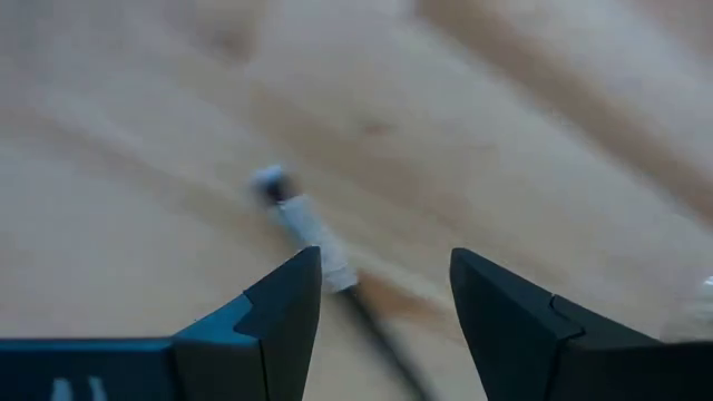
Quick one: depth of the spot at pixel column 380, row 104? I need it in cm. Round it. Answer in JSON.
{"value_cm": 13}

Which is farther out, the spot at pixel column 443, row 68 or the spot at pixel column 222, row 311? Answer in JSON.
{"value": "spot at pixel column 443, row 68"}

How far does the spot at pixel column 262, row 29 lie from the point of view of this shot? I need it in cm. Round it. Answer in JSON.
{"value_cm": 12}

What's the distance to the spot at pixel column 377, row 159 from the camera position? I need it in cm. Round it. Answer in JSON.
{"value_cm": 14}

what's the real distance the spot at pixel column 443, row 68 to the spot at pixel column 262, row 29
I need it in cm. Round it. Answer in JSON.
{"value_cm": 6}

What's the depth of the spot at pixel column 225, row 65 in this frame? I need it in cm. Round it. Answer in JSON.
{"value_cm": 12}

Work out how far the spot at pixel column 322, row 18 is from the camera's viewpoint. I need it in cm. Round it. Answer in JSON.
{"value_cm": 12}

